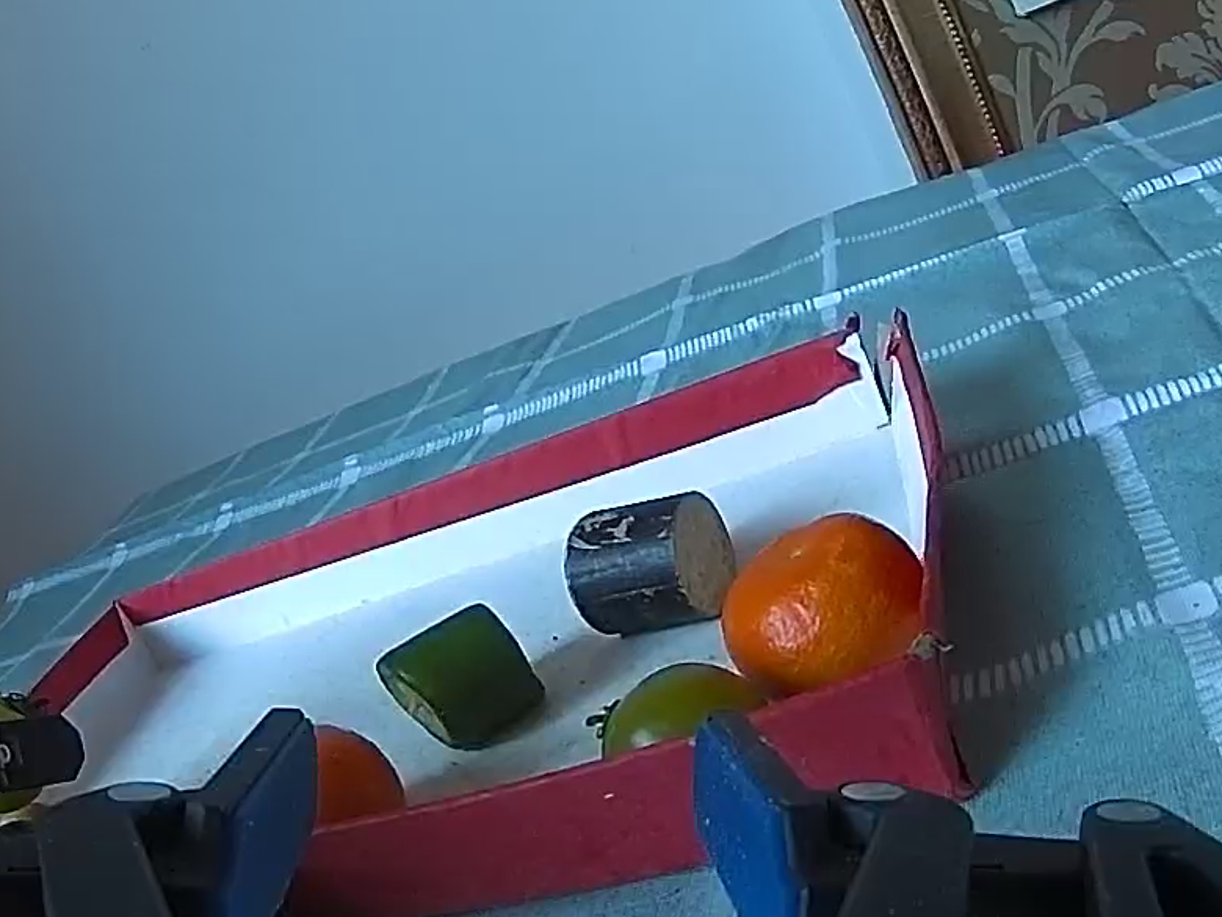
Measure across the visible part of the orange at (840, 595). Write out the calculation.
Physical span ≈ 4.4 cm
Opposite edges: (726, 644), (919, 562)
Span in the image = sqrt((919 - 726)^2 + (644 - 562)^2) = 210 px
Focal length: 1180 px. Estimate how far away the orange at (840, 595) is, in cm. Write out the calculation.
Depth = focal length * physical span / span in the image = 1180 * 4.4 / 210 = 24.7 cm
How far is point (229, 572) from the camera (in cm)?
44.9
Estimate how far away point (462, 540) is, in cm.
41.2
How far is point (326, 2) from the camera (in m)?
0.905
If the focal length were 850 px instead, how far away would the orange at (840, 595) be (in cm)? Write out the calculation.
Depth = focal length * physical span / span in the image = 850 * 4.4 / 210 = 17.8 cm
